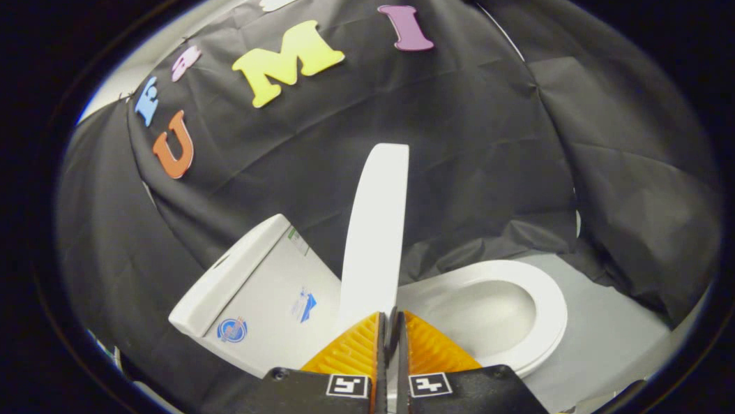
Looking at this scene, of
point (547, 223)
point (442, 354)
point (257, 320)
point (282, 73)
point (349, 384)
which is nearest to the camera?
point (349, 384)

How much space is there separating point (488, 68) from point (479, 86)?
11.1 cm

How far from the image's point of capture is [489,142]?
79.7 centimetres

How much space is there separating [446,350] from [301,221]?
3.199 feet

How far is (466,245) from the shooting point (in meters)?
1.06

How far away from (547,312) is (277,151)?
1.03 metres

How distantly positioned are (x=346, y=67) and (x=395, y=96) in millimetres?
232

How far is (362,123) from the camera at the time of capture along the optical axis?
2.624 feet

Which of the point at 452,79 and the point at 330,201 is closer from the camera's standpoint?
the point at 452,79

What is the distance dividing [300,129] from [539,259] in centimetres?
122.9

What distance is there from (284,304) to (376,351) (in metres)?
0.33

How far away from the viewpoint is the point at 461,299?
1.478 ft

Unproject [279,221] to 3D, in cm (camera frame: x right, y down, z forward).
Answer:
(-20.0, 3.4, 47.9)

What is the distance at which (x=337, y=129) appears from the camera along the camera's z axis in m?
0.81

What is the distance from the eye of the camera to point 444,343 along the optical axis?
87mm

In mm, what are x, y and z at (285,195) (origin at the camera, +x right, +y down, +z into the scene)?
(-357, -64, 932)

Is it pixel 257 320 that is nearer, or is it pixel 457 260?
pixel 257 320

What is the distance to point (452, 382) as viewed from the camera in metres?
0.05

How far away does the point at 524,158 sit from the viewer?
0.78 metres

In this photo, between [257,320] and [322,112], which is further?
[322,112]

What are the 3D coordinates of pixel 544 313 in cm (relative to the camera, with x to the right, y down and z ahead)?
(32.3, 22.1, 26.7)

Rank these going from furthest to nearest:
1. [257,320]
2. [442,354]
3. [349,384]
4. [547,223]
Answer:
[547,223] → [257,320] → [442,354] → [349,384]

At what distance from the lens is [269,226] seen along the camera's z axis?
17.27 inches
